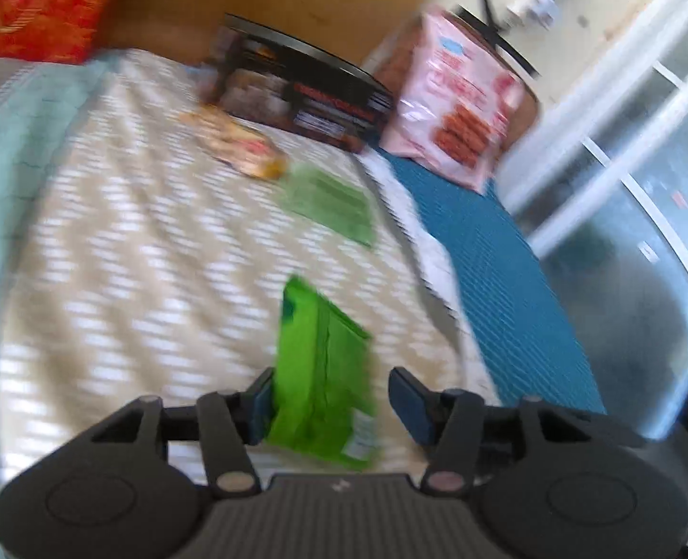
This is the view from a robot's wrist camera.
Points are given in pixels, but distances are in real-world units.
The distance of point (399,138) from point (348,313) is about 33.0 cm.
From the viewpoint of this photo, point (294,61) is 28.6 cm away.
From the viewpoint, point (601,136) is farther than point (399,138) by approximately 9.9 cm.
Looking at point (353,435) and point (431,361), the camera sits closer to point (353,435).
